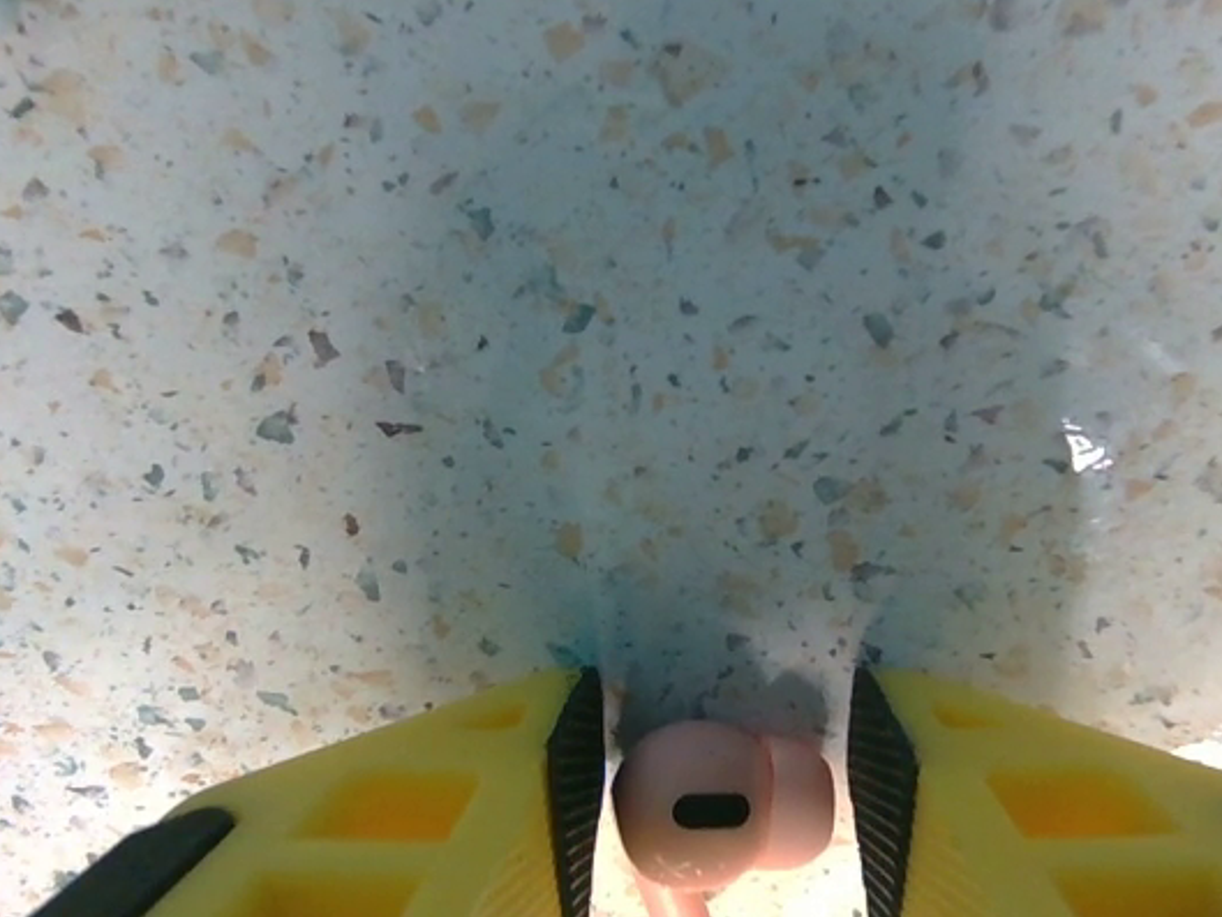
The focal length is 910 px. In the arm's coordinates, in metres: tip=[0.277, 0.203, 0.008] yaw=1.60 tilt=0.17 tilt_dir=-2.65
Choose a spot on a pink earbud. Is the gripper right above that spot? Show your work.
Pink earbud: pixel (710, 800)
Going straight down, the gripper lands at: (725, 716)
Gap right in the image ≈ -0.001 m
Gap up in the image ≈ -0.002 m
Image right, in the arm's axes = (cos(yaw), sin(yaw)) = (cos(1.60), sin(1.60)) = (-0.029, 1.000)
Image up, in the arm's axes = (-sin(yaw), cos(yaw)) = (-1.000, -0.029)
Move = gap right × image right + gap up × image up = -0.001 × (-0.029, 1.000) + (-0.002) × (-1.000, -0.029) = (0.002, -0.001) m
New position = tip + move = (0.277, 0.203) + (0.002, -0.001) = (0.279, 0.202) m
Distance to move = √(0.002² + (-0.001)²) = 0.002 m
Lined up (within 0.02 m)? 0.002 < 0.02, so yes
